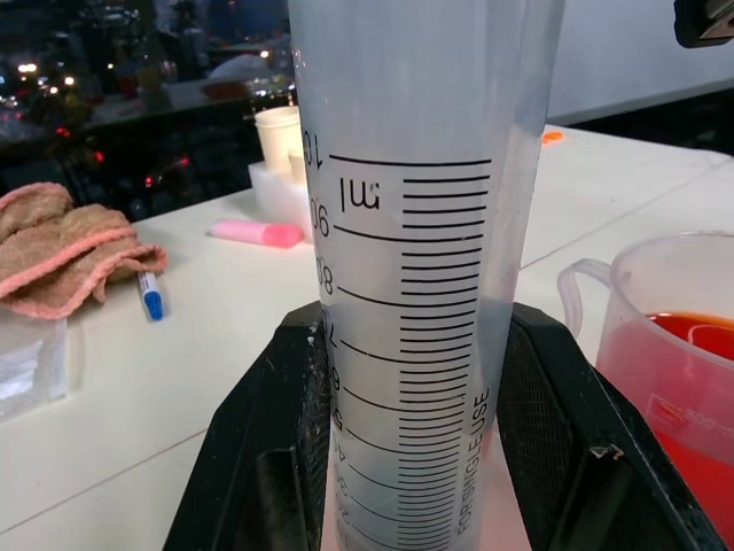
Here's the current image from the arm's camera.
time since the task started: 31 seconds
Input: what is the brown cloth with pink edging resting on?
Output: the white table
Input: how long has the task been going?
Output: it's been going for 31 seconds.
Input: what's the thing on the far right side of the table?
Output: a clear plastic measuring jug
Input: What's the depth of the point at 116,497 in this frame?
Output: Somewhere near 0.229 m.
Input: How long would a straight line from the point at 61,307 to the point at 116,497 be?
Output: Around 0.202 m, point to point.
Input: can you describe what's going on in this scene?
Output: a black gripper is holding a clear plastic syringe-like tube with ml markings over a white table. around it are a jug of red liquid, a brown cloth with pink trim, a blue-tipped pen, a pink object and some paper cups. behind the table there's a dark window with city lights.
